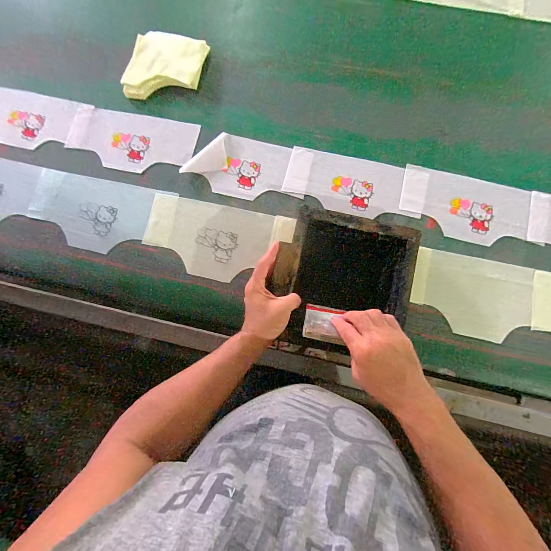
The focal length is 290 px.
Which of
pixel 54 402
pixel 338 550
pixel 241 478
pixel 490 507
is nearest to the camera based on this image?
pixel 338 550

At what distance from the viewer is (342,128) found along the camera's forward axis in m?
0.700

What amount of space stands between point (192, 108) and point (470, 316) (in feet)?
2.396

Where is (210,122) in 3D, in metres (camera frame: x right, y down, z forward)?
(-0.147, -0.348, 0.655)

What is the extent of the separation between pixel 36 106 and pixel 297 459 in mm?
898

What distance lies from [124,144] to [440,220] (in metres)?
0.690

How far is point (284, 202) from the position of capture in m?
0.593

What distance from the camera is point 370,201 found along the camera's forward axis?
58.7 cm

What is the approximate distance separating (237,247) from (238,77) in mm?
412

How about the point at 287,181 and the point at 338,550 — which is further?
the point at 287,181

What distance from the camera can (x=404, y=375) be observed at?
0.389 m

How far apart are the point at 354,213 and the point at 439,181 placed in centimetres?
18.5

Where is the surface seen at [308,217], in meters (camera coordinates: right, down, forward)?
(0.060, -0.106, 0.531)

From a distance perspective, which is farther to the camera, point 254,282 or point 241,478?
point 254,282

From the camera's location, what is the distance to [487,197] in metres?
0.581

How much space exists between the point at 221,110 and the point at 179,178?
19.5 centimetres

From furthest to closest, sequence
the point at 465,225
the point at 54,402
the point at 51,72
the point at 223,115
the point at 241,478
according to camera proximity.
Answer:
the point at 54,402, the point at 51,72, the point at 223,115, the point at 465,225, the point at 241,478

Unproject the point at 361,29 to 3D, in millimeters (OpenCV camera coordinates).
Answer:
(202, -579, 681)

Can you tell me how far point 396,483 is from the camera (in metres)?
0.307

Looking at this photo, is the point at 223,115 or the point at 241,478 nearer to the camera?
the point at 241,478

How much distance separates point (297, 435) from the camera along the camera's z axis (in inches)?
12.93

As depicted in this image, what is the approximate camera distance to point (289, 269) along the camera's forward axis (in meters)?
0.494

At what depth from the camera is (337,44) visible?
67.5 centimetres
